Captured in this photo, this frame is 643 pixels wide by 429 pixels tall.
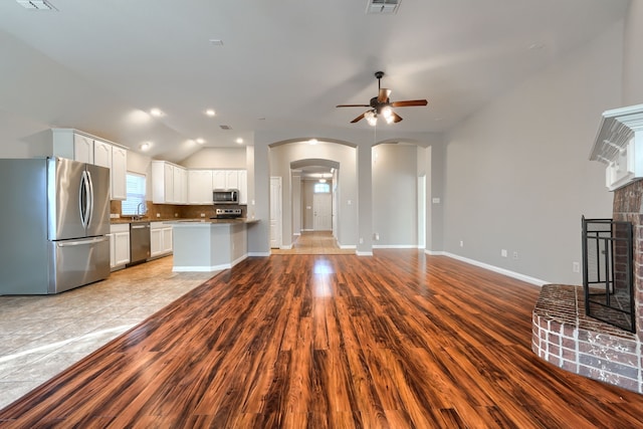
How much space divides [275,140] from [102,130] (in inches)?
135

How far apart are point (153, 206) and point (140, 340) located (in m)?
6.15

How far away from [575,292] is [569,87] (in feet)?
8.23

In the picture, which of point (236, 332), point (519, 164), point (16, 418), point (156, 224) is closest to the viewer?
point (16, 418)

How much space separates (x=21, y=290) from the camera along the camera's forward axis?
12.4 feet

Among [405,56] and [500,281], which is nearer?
[405,56]

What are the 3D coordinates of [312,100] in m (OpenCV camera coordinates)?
(-0.15, -1.99, 5.10)

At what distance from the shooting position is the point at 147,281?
456cm

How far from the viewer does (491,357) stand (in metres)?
2.10

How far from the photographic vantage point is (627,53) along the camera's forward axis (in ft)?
9.09

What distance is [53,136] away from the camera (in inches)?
187

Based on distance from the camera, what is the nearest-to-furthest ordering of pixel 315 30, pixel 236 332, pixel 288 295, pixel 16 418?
pixel 16 418, pixel 236 332, pixel 315 30, pixel 288 295

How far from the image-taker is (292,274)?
4961mm

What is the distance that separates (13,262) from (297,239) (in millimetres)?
8144

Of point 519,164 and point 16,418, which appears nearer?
point 16,418

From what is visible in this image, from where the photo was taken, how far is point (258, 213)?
275 inches

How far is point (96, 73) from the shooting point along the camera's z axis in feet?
13.5

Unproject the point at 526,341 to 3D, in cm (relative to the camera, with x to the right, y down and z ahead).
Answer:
(166, 102, 235)

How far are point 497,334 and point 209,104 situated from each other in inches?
215

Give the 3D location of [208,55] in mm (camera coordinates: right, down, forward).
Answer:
(-1414, -1986, 3635)

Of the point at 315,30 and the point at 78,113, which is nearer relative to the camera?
the point at 315,30

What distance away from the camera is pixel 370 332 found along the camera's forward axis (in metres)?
2.55

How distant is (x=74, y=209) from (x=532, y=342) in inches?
220
